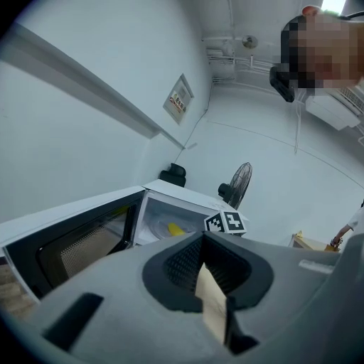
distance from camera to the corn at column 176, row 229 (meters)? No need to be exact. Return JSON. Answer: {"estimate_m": 0.48}
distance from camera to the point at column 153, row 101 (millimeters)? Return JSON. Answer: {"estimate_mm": 943}
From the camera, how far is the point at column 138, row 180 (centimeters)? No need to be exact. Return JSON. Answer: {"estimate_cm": 137}
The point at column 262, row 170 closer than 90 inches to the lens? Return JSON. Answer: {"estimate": true}
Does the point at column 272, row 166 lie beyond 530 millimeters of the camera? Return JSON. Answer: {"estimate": true}
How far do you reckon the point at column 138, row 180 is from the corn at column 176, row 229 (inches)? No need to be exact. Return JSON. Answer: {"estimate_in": 41}
